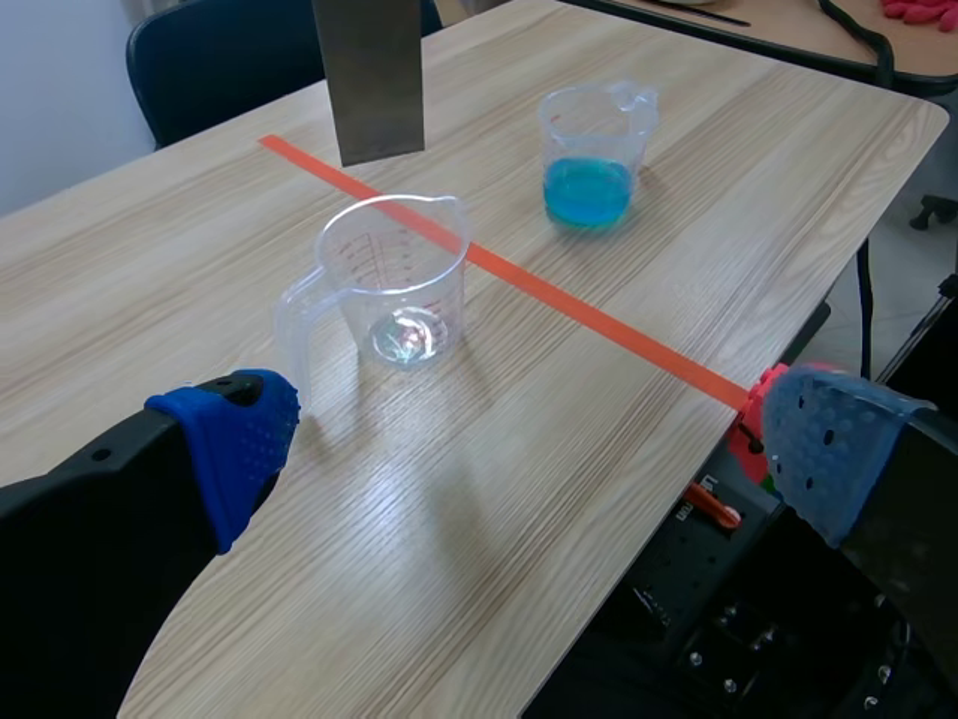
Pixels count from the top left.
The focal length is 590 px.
Dragging the strip to the right in the image: away from the centre or toward the centre?
Away from the centre.
Turn the image a quarter turn counterclockwise. Which of the strip or the blue liquid would then be further right?
The strip.
Sweeping upward from the bottom border of the picture, would the blue liquid be reached after the strip?
Yes.
For someone standing behind the camera and looking the same way, is the strip to their right or left?
Right.
